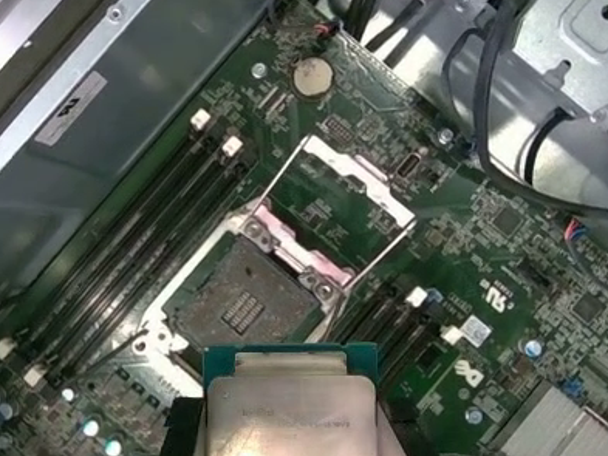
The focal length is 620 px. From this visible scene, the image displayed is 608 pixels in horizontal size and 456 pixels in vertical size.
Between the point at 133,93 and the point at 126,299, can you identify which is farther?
the point at 126,299

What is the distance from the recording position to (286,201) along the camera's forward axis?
0.313 metres

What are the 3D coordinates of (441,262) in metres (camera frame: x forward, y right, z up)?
(0.317, 0.069, -0.017)

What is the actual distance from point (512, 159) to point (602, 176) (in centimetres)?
4.9

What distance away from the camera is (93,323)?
30.6 cm

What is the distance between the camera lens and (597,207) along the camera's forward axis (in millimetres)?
309

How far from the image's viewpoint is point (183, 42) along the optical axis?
0.769 feet

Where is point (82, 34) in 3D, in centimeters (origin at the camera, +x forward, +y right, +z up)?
(16.1, -6.1, 5.3)

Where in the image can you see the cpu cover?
[359, 178]

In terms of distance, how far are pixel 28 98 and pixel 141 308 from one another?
0.545 feet

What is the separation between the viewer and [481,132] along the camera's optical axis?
0.283 m

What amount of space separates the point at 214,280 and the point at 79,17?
0.171m

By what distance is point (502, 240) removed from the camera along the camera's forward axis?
31.9cm

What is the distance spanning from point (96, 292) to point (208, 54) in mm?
131

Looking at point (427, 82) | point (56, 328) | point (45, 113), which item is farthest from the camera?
point (427, 82)

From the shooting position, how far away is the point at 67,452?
306 millimetres

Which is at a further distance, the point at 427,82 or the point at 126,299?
the point at 427,82

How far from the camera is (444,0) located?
1.084 feet
